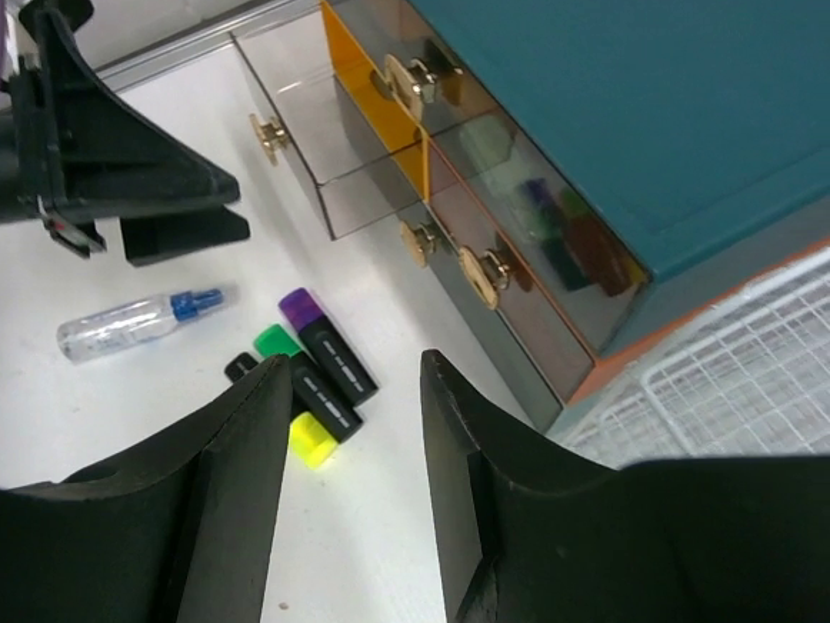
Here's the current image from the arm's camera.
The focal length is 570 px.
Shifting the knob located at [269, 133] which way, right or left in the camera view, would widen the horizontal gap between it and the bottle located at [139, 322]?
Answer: Right.
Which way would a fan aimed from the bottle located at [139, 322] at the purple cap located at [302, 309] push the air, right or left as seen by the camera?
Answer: Right.
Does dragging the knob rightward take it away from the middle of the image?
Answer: No.
